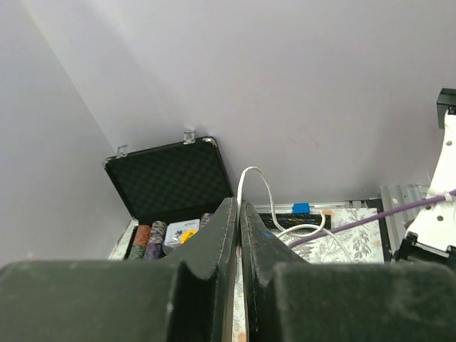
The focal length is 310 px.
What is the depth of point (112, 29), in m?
0.648
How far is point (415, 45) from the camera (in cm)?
55.7
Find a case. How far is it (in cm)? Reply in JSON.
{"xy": [172, 182], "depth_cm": 82.9}
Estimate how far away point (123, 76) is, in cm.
71.5
